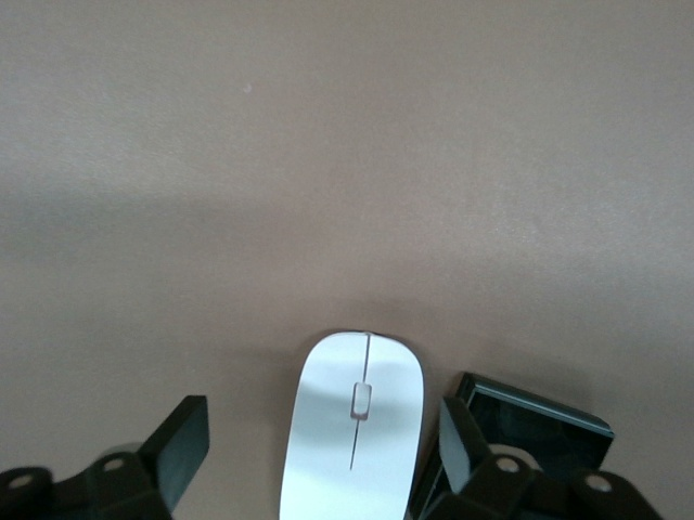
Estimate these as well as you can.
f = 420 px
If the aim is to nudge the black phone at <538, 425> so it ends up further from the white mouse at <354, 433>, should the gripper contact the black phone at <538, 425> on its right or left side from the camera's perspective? left
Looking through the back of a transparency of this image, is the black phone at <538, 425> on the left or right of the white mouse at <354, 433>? left
